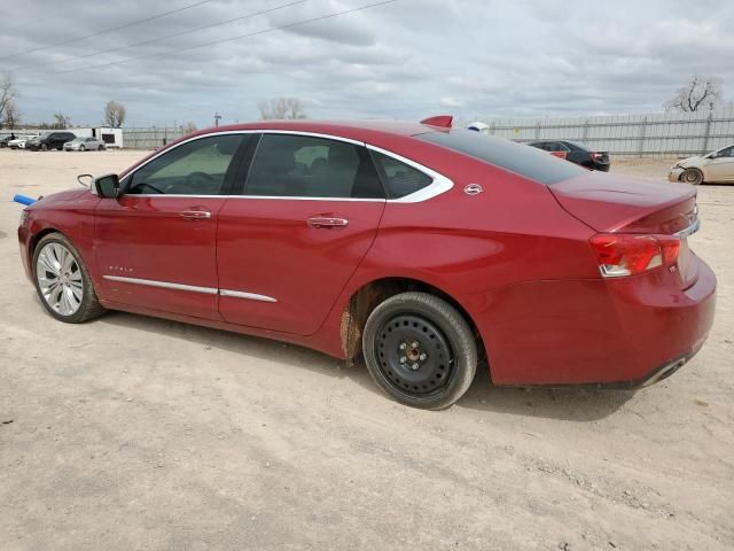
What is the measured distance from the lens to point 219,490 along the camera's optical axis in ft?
9.00

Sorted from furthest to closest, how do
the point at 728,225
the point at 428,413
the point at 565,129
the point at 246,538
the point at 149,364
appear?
1. the point at 565,129
2. the point at 728,225
3. the point at 149,364
4. the point at 428,413
5. the point at 246,538

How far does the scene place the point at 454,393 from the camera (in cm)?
337

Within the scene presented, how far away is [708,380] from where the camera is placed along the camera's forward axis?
388 cm

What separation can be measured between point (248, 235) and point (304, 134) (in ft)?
2.42

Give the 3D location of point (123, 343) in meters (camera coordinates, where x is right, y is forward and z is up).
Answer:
(-1.85, 4.60, -0.52)

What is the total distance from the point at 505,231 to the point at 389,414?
126cm

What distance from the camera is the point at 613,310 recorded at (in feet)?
9.25

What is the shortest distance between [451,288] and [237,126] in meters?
2.01

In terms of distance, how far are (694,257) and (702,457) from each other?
111 cm

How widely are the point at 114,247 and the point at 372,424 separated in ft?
8.26

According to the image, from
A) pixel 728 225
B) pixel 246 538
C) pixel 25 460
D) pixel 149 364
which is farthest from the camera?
pixel 728 225

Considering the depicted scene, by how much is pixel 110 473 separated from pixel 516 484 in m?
1.91

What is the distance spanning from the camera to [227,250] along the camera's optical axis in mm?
3951

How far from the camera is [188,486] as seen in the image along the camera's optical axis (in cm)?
277

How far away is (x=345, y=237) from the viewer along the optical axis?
11.5 ft

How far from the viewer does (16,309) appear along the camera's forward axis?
18.0 ft

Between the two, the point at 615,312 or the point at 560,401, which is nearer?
the point at 615,312

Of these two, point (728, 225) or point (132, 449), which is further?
point (728, 225)

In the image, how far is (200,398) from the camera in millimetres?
3682

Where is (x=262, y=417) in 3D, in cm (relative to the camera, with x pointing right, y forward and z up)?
(-60, 346, -81)

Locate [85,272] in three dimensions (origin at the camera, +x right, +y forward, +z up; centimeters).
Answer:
(-226, 486, 2)

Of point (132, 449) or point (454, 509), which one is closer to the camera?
point (454, 509)
